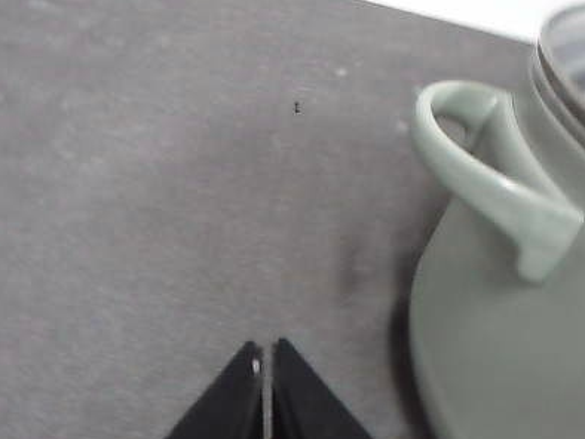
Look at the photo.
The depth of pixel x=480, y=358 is 22.0 cm.
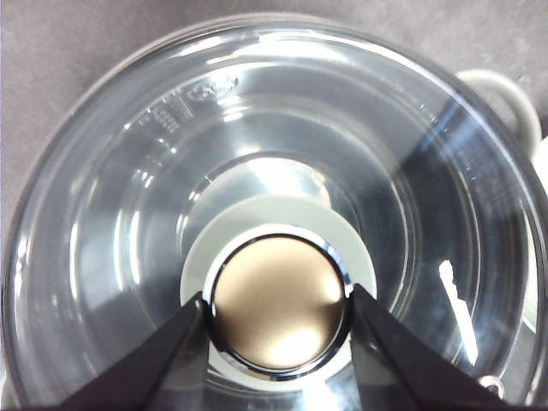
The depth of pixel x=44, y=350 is 17.4 cm.
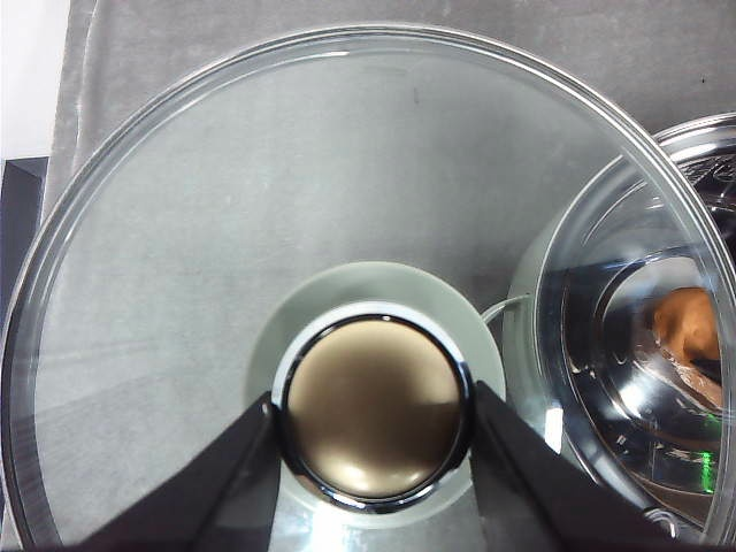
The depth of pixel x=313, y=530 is 27.3 cm.
